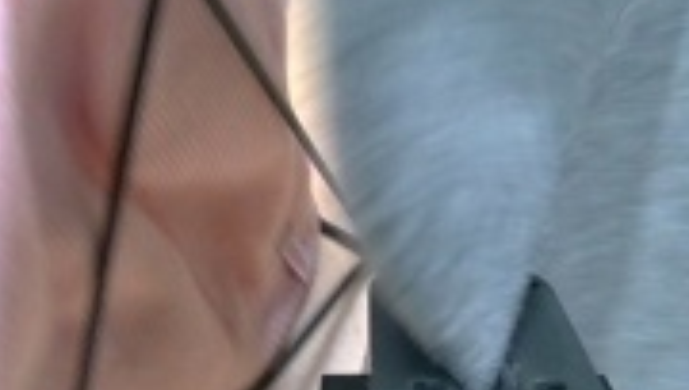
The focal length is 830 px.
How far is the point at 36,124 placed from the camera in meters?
0.14

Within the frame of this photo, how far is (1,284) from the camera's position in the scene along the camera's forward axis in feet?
0.45

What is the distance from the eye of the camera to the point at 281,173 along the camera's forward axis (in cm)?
24.1

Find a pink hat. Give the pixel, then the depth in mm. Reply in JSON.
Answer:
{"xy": [32, 242], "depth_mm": 144}

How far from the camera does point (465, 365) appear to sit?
0.293 feet

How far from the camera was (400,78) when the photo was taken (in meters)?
0.09

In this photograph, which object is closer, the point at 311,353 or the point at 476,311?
the point at 476,311

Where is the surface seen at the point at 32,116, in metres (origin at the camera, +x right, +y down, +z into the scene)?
(-0.052, -0.013, 0.140)

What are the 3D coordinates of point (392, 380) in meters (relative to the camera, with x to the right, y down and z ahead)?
(0.005, 0.019, 0.083)

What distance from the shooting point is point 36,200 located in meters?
0.14

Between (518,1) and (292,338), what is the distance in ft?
0.78

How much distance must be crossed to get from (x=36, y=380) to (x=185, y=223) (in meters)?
0.06

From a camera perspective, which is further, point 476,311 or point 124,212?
point 124,212

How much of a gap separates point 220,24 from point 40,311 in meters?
0.07

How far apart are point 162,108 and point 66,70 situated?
0.101 feet

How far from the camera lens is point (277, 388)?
11.60 inches

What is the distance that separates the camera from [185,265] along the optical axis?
21.3cm
